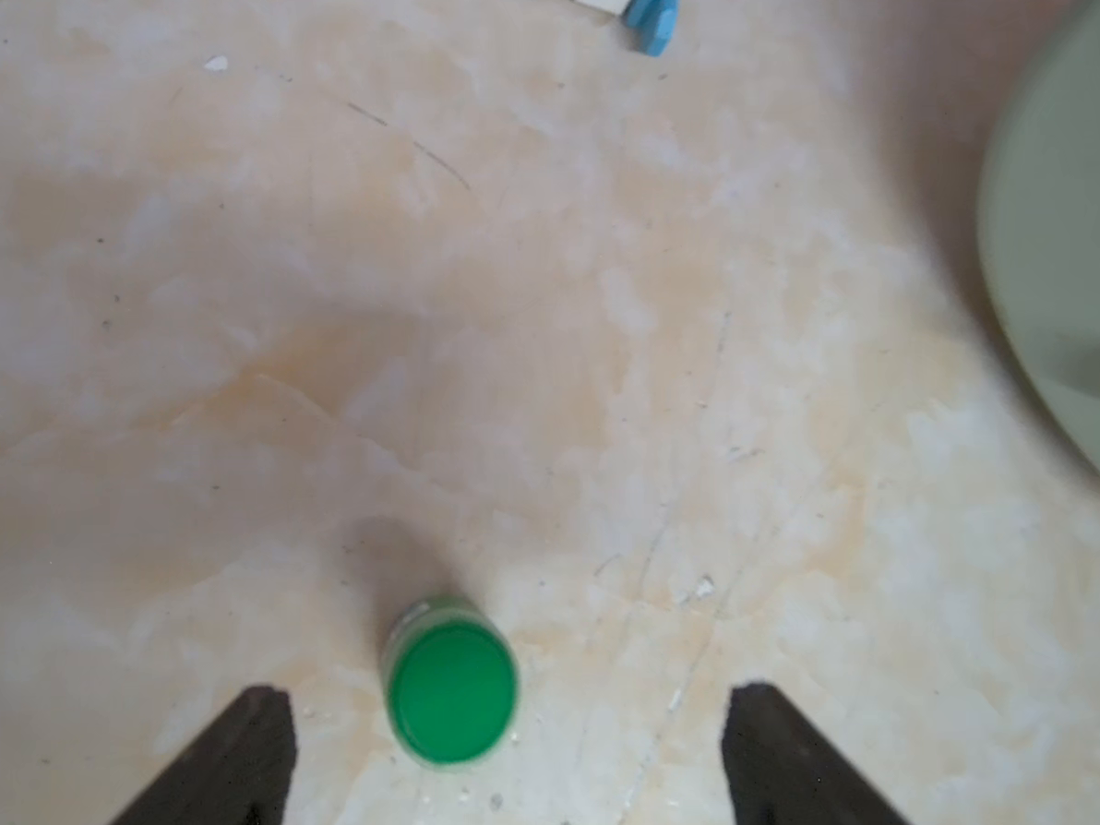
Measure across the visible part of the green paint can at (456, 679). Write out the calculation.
Physical span ≈ 3.2 cm
Edge pixels: (385, 689), (516, 671)
Span in pixels = sqrt((516 - 385)^2 + (689 - 671)^2) = 132 px
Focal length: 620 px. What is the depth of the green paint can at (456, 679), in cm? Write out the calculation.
Distance = focal length * physical span / span in pixels = 620 * 3.2 / 132 = 15.0 cm
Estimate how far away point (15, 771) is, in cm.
15.6
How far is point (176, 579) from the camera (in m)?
0.171
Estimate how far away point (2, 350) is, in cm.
17.1
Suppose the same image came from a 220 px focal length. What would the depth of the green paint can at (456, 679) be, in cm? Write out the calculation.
Distance = focal length * physical span / span in pixels = 220 * 3.2 / 132 = 5.3 cm
